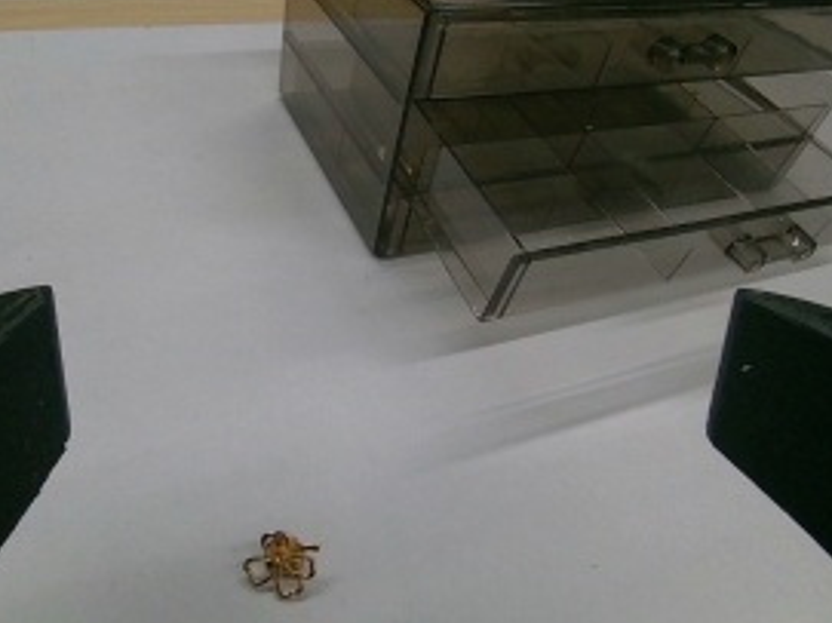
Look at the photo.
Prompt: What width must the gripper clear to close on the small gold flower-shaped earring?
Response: 0.016 meters.

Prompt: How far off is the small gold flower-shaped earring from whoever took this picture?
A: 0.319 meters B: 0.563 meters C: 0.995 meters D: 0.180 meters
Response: D

